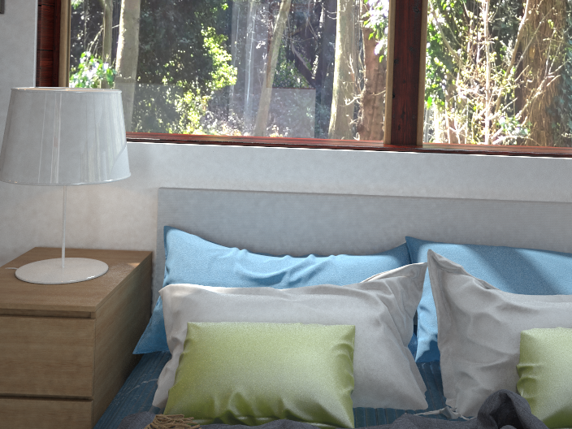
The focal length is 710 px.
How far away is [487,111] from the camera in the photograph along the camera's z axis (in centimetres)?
264

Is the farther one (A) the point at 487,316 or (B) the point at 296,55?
(B) the point at 296,55

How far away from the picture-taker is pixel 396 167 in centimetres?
257

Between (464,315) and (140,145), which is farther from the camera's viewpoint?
(140,145)

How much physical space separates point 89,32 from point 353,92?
3.40 feet

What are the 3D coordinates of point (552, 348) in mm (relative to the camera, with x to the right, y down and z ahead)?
(697, 348, 1902)

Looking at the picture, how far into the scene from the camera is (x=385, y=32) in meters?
2.61

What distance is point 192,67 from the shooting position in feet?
8.84

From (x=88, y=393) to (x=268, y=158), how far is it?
96 centimetres

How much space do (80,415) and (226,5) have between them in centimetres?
146

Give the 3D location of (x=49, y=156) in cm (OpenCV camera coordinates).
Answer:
(-69, -18, 214)

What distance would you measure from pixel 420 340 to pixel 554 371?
0.52m

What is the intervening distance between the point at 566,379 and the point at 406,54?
1.30 meters

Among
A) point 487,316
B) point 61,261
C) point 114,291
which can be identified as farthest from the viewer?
point 61,261

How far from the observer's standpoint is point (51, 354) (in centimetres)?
211

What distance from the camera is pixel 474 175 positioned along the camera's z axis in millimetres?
2558

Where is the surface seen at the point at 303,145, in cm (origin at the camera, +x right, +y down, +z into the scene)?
(6, -25, 260)

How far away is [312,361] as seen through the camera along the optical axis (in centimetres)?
188

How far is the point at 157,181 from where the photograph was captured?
8.68 ft

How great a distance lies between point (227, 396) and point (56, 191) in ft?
3.98

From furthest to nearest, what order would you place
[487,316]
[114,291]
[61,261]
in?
[61,261] → [114,291] → [487,316]

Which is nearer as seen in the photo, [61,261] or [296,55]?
[61,261]

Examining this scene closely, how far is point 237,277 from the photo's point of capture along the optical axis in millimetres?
2350
